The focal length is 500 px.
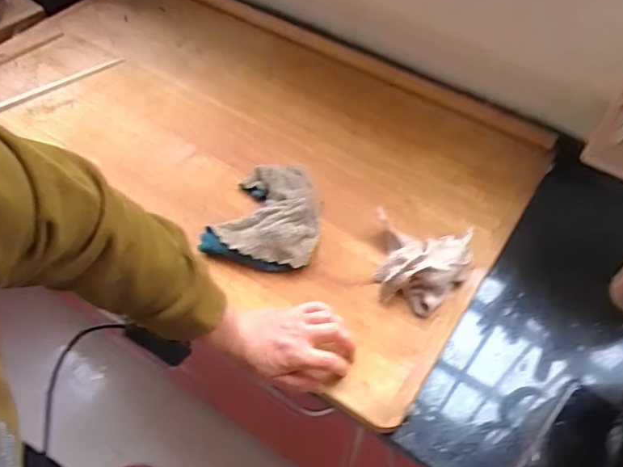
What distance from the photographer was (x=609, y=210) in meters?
0.673

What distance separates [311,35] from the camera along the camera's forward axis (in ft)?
3.002

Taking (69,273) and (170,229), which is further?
(170,229)

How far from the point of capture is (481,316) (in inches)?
27.93

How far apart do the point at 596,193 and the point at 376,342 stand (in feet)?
1.308

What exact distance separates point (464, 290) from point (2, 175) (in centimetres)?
48.0

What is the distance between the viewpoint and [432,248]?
24.08 inches

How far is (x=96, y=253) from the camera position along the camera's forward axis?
40.6 cm

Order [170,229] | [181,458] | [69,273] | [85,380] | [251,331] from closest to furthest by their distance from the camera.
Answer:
[69,273] < [170,229] < [251,331] < [181,458] < [85,380]

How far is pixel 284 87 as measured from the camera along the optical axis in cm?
85.4

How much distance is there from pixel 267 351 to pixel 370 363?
0.394 ft

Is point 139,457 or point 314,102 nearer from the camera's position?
point 314,102

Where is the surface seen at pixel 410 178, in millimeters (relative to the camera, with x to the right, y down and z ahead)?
(143, -77, 715)

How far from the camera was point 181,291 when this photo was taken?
480mm

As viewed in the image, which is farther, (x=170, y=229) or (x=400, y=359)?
(x=400, y=359)

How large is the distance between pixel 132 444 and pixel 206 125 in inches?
34.77

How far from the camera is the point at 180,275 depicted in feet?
1.577

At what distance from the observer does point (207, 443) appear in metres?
1.209

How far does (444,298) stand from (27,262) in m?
0.430

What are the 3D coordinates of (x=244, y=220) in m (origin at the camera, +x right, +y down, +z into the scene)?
(-0.083, -0.015, 0.641)

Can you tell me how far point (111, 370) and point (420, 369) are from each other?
1075 millimetres

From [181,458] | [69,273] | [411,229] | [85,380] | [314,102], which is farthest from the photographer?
[85,380]

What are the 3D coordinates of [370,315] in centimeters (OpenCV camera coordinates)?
(7.2, 9.9, 58.9)
